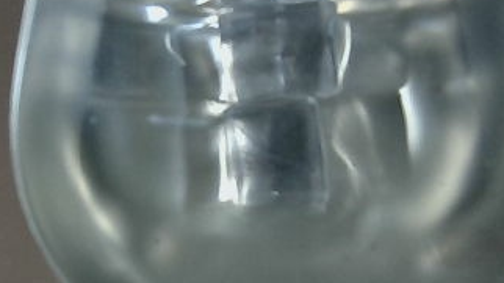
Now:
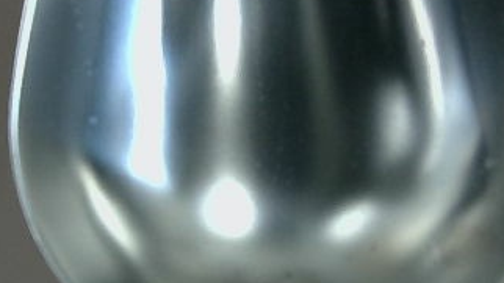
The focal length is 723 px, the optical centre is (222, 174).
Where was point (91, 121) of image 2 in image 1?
moved
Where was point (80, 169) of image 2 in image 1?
moved
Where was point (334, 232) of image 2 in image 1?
moved
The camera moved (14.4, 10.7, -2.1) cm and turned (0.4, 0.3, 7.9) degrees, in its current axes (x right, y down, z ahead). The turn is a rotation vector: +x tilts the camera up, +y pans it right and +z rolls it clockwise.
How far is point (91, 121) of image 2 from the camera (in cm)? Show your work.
Same point in image 1: it moved, so can't triangulate
Depth: about 13.9 cm
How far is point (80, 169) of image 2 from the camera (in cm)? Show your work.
Same point in image 1: it moved, so can't triangulate
Depth: about 13.8 cm
